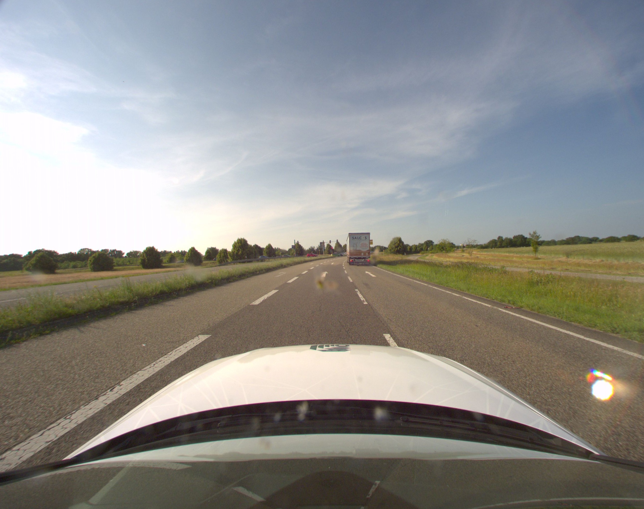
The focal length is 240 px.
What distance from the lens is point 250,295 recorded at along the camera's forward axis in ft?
30.4

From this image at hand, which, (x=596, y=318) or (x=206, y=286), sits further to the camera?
(x=206, y=286)

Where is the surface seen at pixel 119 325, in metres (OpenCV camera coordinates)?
(-4.71, 1.63, 5.48)

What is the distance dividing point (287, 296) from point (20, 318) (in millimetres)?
6285

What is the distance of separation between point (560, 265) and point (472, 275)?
15.8m

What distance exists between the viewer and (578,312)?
580 centimetres

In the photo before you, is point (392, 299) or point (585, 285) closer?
point (392, 299)

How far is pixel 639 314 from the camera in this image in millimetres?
5069

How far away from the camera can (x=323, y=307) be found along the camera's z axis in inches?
273

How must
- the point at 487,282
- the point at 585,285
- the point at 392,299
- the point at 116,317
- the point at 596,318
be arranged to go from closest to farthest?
the point at 596,318
the point at 116,317
the point at 392,299
the point at 585,285
the point at 487,282

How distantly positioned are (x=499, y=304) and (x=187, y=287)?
1167 centimetres

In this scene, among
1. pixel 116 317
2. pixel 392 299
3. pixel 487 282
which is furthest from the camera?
pixel 487 282

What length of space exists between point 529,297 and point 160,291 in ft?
40.7

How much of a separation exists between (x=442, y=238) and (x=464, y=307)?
53.8 metres

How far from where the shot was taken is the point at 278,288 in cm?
1092

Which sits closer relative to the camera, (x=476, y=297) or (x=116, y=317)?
(x=116, y=317)

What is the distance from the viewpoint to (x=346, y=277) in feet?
50.4

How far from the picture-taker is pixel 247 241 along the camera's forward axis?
5312 cm

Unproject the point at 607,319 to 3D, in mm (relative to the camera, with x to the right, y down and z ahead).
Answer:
(5833, 1363, 5001)

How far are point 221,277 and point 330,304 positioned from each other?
29.6ft

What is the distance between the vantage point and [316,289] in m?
10.4

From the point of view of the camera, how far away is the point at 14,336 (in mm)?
4671

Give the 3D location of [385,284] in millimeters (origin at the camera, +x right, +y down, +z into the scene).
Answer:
(2850, 1510, 11695)
